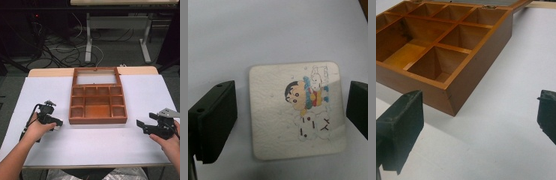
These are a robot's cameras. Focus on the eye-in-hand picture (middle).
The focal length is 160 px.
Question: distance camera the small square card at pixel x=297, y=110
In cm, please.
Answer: 10.1 centimetres.

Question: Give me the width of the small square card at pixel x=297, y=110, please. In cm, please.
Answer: 5.7 centimetres.

